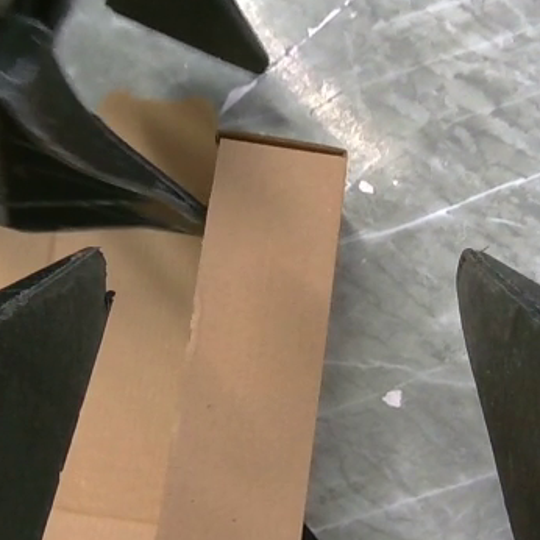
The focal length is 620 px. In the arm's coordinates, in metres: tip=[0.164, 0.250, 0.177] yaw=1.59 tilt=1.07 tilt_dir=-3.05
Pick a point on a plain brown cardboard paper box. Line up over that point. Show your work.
Plain brown cardboard paper box: pixel (184, 473)
Going straight down, the gripper lands at: (317, 279)
Offset right in the picture: about -0.044 m
Offset up in the picture: about -0.066 m
Picture right, in the arm's axes = (cos(yaw), sin(yaw)) = (cos(1.59), sin(1.59)) = (-0.019, 1.000)
Picture up, in the arm's axes = (-sin(yaw), cos(yaw)) = (-1.000, -0.019)
Move = offset right * picture right + offset up * picture up = -0.044 * (-0.019, 1.000) + (-0.066) * (-1.000, -0.019) = (0.067, -0.043) m
Target = tip + move = (0.164, 0.250) + (0.067, -0.043) = (0.231, 0.207) m
Length of the move = sqrt(0.067^2 + (-0.043)^2) = 0.080 m
Lined up before the move (within 0.02 m)? 0.080 >= 0.02, so no
